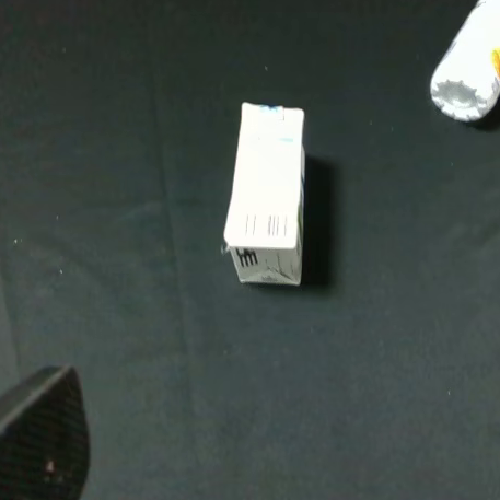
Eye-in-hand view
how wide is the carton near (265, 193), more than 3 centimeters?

yes

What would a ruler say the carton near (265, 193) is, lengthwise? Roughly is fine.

It comes to about 12 centimeters.

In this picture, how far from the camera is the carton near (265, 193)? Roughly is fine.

It's roughly 41 centimeters from the lens.

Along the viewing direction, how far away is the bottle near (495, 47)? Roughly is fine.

Roughly 49 centimeters from the viewpoint.

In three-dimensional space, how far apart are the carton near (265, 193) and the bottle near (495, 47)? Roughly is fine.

About 21 centimeters.

